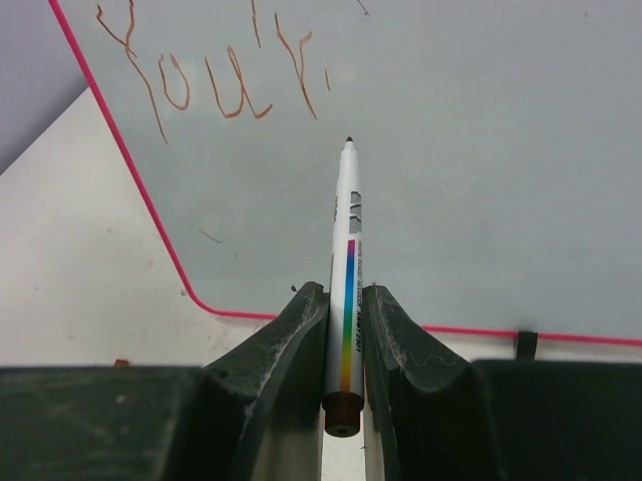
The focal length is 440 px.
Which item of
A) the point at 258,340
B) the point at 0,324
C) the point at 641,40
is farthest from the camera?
the point at 0,324

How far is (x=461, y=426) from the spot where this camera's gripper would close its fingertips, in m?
0.115

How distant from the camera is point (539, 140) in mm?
229

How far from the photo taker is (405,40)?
220mm

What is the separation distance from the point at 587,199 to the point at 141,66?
27.8 centimetres

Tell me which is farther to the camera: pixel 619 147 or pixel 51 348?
pixel 51 348

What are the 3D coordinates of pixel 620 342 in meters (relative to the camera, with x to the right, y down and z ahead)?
(0.211, 0.072, 0.290)

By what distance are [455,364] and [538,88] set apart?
19.1 centimetres

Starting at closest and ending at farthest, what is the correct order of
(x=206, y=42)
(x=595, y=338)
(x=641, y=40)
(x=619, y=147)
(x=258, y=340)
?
(x=258, y=340) → (x=641, y=40) → (x=619, y=147) → (x=206, y=42) → (x=595, y=338)

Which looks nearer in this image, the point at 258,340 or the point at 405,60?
the point at 258,340

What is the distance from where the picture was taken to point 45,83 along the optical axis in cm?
62.1

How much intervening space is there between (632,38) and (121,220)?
1.616 feet

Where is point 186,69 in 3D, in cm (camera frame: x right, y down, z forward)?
(-8.0, -10.2, 26.6)

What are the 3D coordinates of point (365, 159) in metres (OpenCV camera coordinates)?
(0.028, -0.049, 0.266)

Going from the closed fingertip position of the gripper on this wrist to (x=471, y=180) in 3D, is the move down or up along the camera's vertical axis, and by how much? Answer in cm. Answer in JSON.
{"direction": "up", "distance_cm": 5.4}

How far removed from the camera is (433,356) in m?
0.081

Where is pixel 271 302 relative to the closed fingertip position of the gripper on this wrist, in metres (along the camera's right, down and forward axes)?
(-0.048, 0.033, 0.216)

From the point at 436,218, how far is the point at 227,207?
14.8 centimetres

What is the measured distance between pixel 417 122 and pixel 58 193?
49.2cm

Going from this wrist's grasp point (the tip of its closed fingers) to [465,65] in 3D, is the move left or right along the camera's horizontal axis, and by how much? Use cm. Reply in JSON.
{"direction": "right", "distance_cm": 6.7}

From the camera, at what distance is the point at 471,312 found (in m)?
0.309

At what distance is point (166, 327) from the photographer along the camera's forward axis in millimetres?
430

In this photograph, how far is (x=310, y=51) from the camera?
0.238 meters

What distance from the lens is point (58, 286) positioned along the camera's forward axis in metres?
0.492

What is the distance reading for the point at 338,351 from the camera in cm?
11.3

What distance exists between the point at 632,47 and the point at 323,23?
0.495 feet

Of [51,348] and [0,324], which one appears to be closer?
[51,348]
